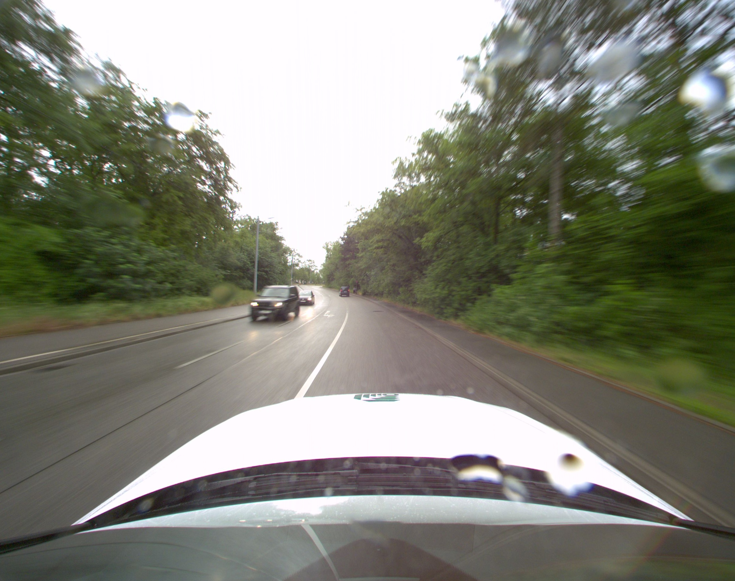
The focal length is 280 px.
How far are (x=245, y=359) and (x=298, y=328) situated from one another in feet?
17.1

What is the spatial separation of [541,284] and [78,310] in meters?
15.7

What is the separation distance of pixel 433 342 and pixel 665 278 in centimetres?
550

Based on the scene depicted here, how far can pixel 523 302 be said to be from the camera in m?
7.89

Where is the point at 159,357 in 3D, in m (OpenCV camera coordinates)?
(-5.05, 1.61, 6.53)

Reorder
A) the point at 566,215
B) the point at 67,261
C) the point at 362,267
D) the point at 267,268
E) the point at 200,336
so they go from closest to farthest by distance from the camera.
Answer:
the point at 566,215 → the point at 200,336 → the point at 67,261 → the point at 267,268 → the point at 362,267

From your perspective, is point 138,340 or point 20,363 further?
point 138,340

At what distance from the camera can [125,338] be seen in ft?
27.2

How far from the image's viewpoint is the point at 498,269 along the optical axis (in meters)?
11.5

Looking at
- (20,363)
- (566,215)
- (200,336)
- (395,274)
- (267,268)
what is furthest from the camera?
(267,268)

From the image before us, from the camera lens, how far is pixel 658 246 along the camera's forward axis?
650 centimetres

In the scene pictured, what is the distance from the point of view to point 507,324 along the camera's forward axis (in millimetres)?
8109

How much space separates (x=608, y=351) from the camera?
5.56 metres

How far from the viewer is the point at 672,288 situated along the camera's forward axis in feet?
19.6

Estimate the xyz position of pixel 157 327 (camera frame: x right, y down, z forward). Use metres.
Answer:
(-8.44, 1.49, 10.79)

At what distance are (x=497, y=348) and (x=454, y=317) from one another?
21.9 ft

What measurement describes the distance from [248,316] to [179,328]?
19.3ft

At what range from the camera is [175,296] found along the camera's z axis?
16779 mm

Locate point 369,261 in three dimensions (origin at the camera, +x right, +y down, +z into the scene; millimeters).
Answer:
(-516, -4651, 47590)

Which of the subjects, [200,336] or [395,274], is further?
[395,274]

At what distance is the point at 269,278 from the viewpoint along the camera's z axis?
36.5 m

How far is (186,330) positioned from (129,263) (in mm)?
5381

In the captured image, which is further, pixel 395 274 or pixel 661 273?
pixel 395 274
